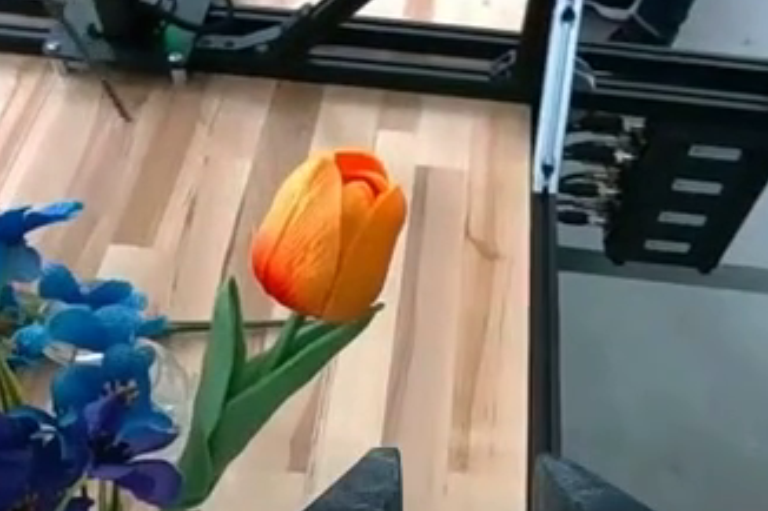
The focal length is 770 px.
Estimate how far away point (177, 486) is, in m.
0.184
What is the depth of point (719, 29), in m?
2.261
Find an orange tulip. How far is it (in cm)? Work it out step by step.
Location: (333, 224)
Opposite edges: (301, 314), (356, 150)
Span in the image = √((356 − 301)² + (314 − 150)²) = 173 px
True span ≈ 4.2 cm
Depth = focal length × true span ÷ span in the image = 770 × 4.2 ÷ 173 = 18.7 cm
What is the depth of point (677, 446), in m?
1.549
